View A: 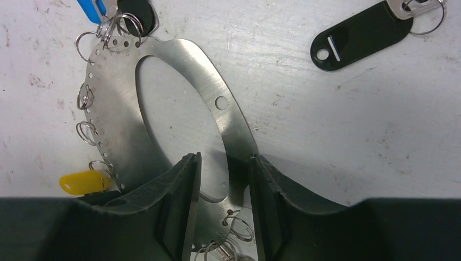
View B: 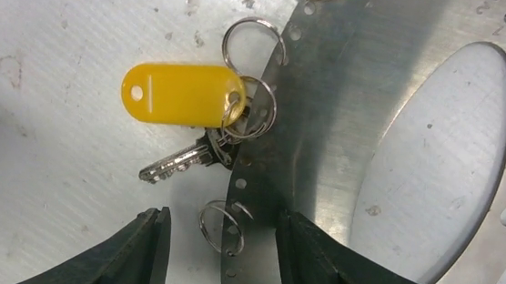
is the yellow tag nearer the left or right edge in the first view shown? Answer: Left.
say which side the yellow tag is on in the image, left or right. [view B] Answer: Left.
